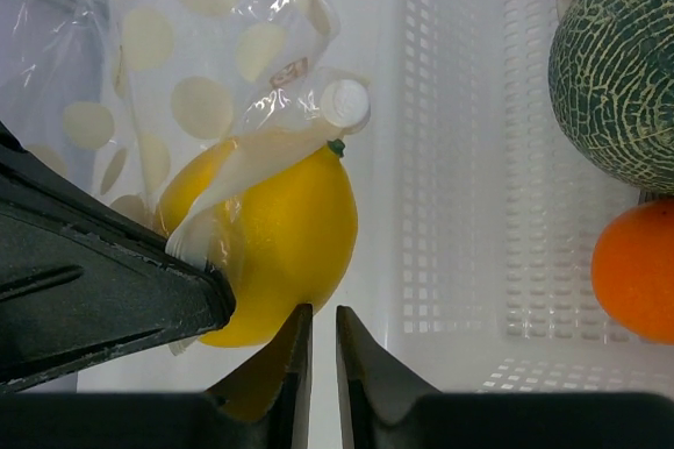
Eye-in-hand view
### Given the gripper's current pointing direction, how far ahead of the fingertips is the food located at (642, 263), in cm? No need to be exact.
About 5 cm.

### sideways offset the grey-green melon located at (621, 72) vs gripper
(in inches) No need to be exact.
5 in to the right.

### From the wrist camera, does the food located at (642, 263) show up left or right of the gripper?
Right, I think.

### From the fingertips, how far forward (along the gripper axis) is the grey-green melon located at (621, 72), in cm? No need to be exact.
I'd say 9 cm.

